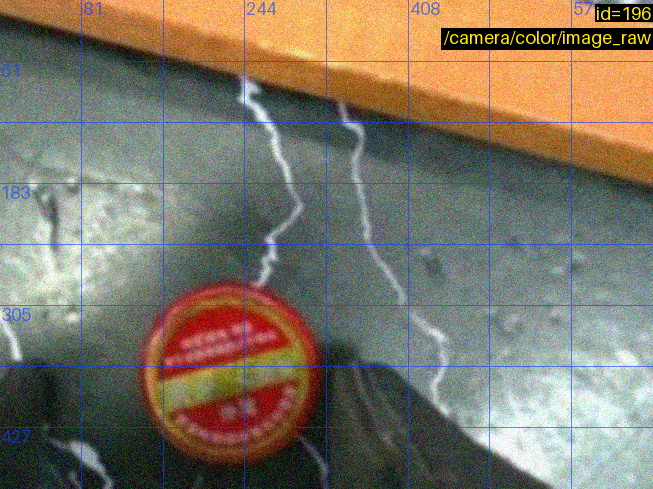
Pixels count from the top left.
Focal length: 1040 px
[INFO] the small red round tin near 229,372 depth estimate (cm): 15
